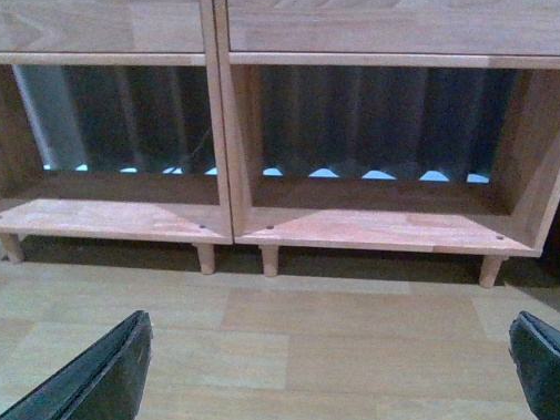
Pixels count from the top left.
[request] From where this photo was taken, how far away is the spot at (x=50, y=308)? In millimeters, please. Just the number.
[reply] 903
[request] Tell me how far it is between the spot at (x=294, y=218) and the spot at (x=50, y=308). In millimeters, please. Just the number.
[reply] 538
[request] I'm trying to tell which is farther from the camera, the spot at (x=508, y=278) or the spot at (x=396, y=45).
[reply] spot at (x=508, y=278)
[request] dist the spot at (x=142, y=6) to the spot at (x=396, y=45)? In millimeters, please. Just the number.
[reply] 393
